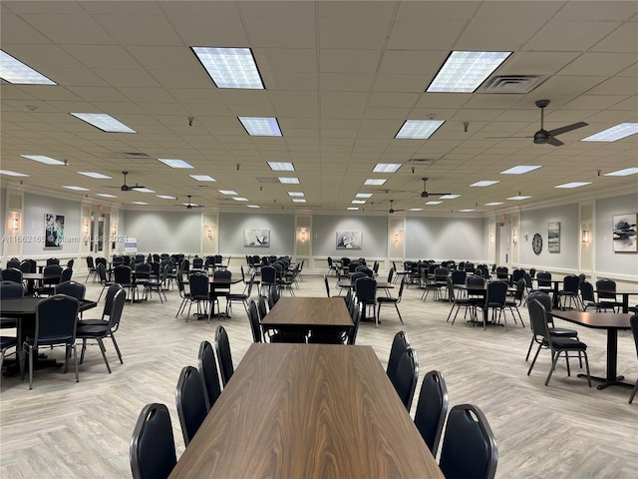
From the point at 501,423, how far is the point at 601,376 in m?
2.38

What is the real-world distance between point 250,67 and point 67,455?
3.87 metres

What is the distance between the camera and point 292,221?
69.2ft

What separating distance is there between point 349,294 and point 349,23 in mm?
3429

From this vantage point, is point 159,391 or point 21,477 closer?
point 21,477

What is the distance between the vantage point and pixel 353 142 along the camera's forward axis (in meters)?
7.15

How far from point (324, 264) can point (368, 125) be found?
1542 cm

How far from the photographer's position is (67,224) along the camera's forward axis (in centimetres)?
1614

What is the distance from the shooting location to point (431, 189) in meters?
12.5

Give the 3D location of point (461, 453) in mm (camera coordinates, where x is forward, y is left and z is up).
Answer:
(1531, -542, -816)

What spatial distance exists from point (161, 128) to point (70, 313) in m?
3.43

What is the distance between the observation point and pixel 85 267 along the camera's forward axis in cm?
1759

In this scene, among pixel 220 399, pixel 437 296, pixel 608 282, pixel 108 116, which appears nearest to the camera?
pixel 220 399

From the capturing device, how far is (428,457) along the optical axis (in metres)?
1.40

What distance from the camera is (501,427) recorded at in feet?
11.5

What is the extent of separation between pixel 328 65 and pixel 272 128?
2517 millimetres

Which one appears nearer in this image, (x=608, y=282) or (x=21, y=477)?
(x=21, y=477)

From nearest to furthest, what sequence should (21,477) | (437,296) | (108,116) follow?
(21,477), (108,116), (437,296)

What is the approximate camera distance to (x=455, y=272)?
11.3 m

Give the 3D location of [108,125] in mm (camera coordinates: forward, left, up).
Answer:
(6555, 3445, 1865)

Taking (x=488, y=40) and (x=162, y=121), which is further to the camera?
(x=162, y=121)

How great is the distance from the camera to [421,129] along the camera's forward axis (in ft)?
20.9

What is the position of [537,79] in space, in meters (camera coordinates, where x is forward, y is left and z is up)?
(4.37, -2.38, 1.74)
